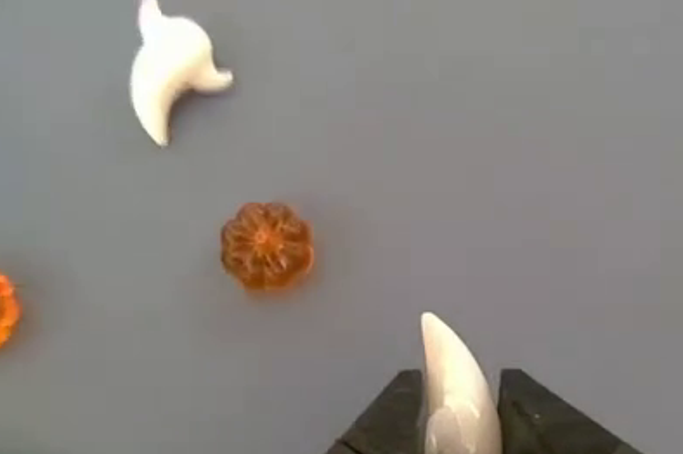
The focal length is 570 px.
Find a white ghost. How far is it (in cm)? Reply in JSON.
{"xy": [174, 68], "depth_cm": 14.4}
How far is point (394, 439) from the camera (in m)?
0.075
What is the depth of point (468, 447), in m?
0.097
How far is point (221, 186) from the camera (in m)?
0.150
